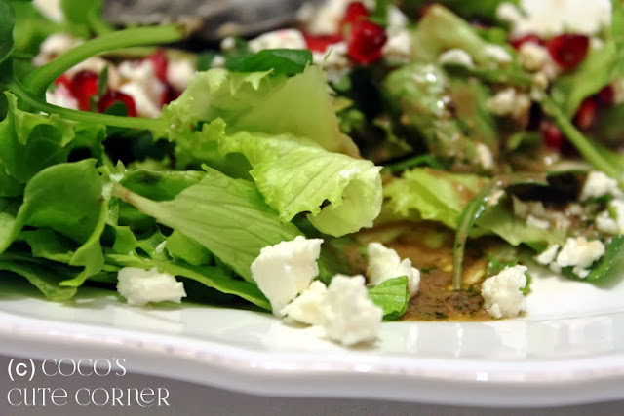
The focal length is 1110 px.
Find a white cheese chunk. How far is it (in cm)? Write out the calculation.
Pixel: (286, 270)
Endpoints: (265, 295), (312, 239)
Size in pixels = √((312 - 265)² + (295 - 239)²) = 73 px
True size ≈ 1.5 cm
Depth = focal length × true size / size in pixels = 1110 × 1.5 / 73 = 22.8 cm
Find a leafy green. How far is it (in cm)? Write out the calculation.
Pixel: (299, 176)
Endpoints: (178, 137), (379, 209)
Size in pixels = √((379 - 178)² + (209 - 137)²) = 214 px
True size ≈ 4.7 cm
Depth = focal length × true size / size in pixels = 1110 × 4.7 / 214 = 24.4 cm
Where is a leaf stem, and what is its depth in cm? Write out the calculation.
Pixel: (87, 115)
Endpoints: (7, 86), (165, 129)
Size in pixels = √((165 - 7)² + (129 - 86)²) = 164 px
True size ≈ 3.6 cm
Depth = focal length × true size / size in pixels = 1110 × 3.6 / 164 = 24.4 cm
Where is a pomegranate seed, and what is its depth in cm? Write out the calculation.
Pixel: (366, 42)
Endpoints: (361, 62), (371, 21)
Size in pixels = √((371 - 361)² + (62 - 21)²) = 42 px
True size ≈ 1.2 cm
Depth = focal length × true size / size in pixels = 1110 × 1.2 / 42 = 31.7 cm
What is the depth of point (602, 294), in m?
0.26
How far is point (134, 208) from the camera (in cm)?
24.0
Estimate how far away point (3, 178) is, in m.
0.23
